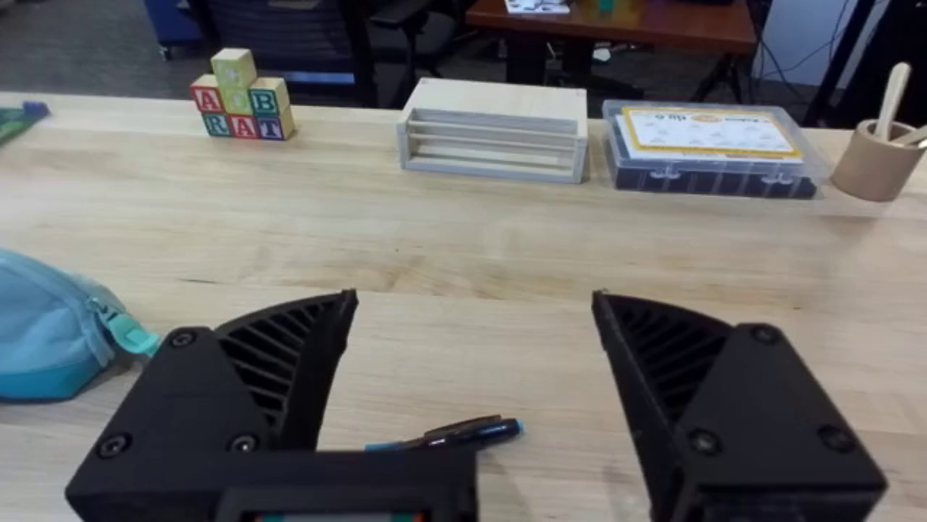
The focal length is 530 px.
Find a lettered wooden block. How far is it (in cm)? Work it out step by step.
Location: (233, 60)
Endpoints: (233, 48), (233, 87)
Apparent span = 87 - 48 = 39 px
Physical span ≈ 3.9 cm
Distance from the camera = focal length * physical span / apparent span = 530 * 3.9 / 39 = 53.0 cm
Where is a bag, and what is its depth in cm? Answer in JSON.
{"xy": [65, 321], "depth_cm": 31.8}
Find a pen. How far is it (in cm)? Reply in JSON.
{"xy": [481, 432], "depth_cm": 30.7}
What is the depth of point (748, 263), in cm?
43.8
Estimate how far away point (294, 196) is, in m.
0.51
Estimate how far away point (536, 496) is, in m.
0.29
